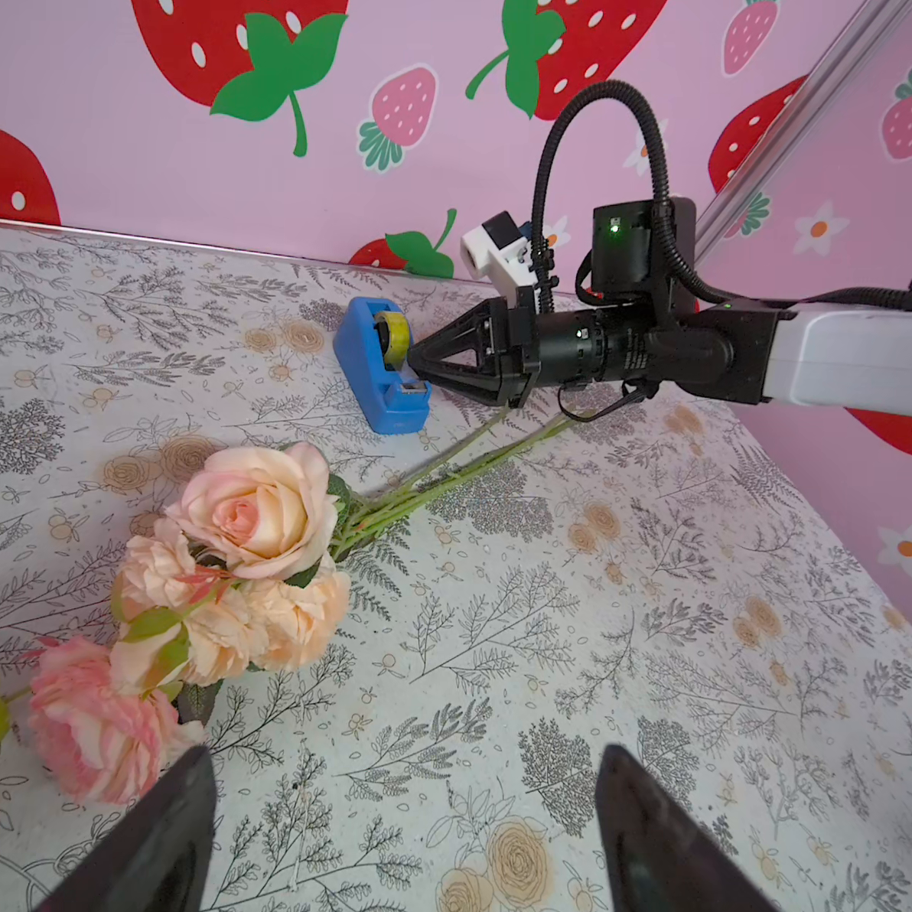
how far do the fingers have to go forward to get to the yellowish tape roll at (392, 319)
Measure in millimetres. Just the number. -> 381
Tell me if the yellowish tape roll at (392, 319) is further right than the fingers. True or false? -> False.
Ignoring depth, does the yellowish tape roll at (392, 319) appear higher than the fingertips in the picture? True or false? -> True.
